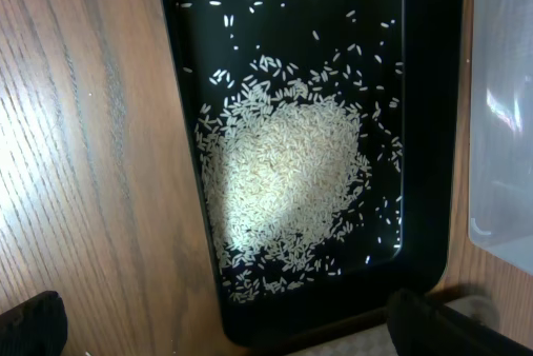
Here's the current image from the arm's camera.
Left or right: which way must the jaws travel to line up with the black tray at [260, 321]?
=> right
How much reach is still needed along the approach axis to get level with the black tray, in cm?
=> 13 cm
In the wrist-mounted camera's frame, is an up or a down shift needed to point at the black tray?
=> down
